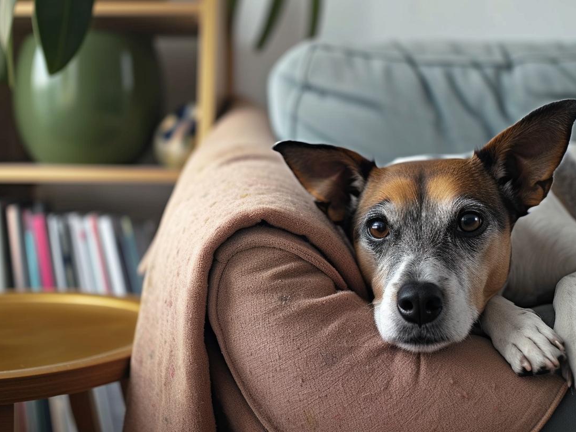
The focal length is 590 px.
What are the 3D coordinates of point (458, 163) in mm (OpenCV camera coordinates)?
(343, -106, 1181)

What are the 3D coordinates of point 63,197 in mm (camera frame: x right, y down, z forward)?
(-985, -80, 2670)

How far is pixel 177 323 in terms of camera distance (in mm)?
982

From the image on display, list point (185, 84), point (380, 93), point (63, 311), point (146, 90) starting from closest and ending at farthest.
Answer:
point (63, 311), point (380, 93), point (146, 90), point (185, 84)

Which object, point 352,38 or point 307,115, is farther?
point 352,38

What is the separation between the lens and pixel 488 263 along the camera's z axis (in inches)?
43.1

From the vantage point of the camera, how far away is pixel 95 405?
200 centimetres

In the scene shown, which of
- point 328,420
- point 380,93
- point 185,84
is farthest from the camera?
point 185,84

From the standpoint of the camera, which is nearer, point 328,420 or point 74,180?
point 328,420

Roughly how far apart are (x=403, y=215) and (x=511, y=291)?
349 mm

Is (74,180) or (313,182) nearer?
(313,182)

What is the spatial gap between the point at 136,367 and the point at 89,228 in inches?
43.7

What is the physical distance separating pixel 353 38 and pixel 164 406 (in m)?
2.01

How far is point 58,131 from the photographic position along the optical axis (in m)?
2.13

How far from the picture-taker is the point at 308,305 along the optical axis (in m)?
0.94

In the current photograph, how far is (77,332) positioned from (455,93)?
1.33m

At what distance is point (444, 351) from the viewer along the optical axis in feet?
3.12

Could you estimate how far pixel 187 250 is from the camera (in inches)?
40.6

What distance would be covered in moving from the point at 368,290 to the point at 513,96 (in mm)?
1048

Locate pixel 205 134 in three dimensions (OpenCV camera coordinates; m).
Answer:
(-0.29, -0.29, 2.11)

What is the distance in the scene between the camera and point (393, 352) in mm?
944

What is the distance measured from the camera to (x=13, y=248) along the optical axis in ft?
6.96

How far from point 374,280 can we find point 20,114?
5.37 feet
